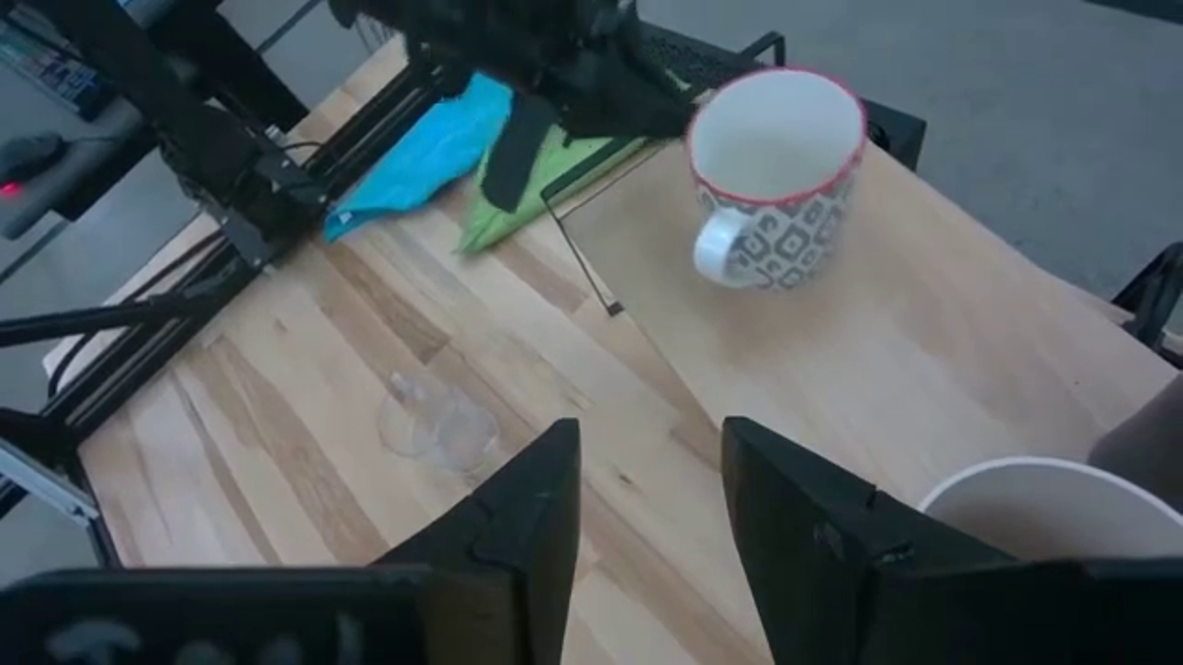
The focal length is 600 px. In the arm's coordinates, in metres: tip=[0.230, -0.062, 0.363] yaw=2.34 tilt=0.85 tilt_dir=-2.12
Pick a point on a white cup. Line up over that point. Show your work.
White cup: pixel (1048, 508)
Going straight down, the gripper lands at: (753, 584)
Error right in the picture ≈ 0.108 m
Error up in the picture ≈ 0.005 m
Picture right, in the arm's axes = (cos(yaw), sin(yaw)) = (cos(2.34), sin(2.34)) = (-0.696, 0.718)
Picture up, in the arm's axes = (-sin(yaw), cos(yaw)) = (-0.718, -0.696)
Move = error right × picture right + error up × picture up = 0.108 × (-0.696, 0.718) + 0.005 × (-0.718, -0.696) = (-0.079, 0.074) m
New position = tip + move = (0.230, -0.062) + (-0.079, 0.074) = (0.151, 0.012) m
Length of the move = √((-0.079)² + 0.074²) = 0.108 m
Lined up already (within 0.02 m)? 0.108 ≥ 0.02, so no
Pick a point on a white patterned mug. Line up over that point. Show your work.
White patterned mug: pixel (779, 128)
Going straight down, the gripper lands at: (753, 584)
Error right in the picture ≈ 0.047 m
Error up in the picture ≈ 0.207 m
Picture right, in the arm's axes = (cos(yaw), sin(yaw)) = (cos(2.34), sin(2.34)) = (-0.696, 0.718)
Picture up, in the arm's axes = (-sin(yaw), cos(yaw)) = (-0.718, -0.696)
Move = error right × picture right + error up × picture up = 0.047 × (-0.696, 0.718) + 0.207 × (-0.718, -0.696) = (-0.181, -0.110) m
New position = tip + move = (0.230, -0.062) + (-0.181, -0.110) = (0.049, -0.172) m
Length of the move = √((-0.181)² + (-0.110)²) = 0.212 m
Lined up already (within 0.02 m)? 0.212 ≥ 0.02, so no
